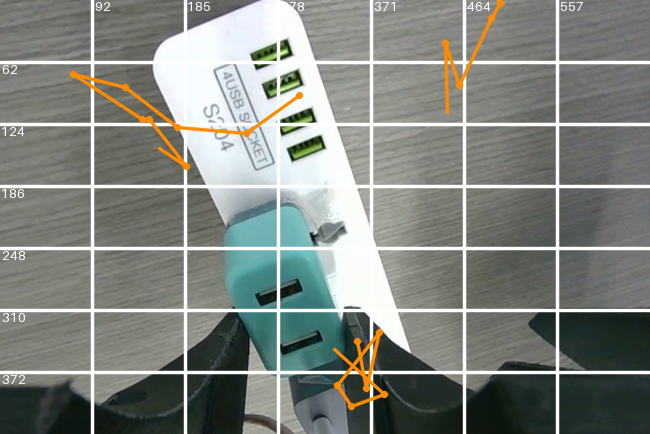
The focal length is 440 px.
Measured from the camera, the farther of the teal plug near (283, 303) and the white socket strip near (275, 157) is the white socket strip.
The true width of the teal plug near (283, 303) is 0.026m.
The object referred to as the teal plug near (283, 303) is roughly 0.052m long.
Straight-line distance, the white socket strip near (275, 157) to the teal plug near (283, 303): 0.052m.
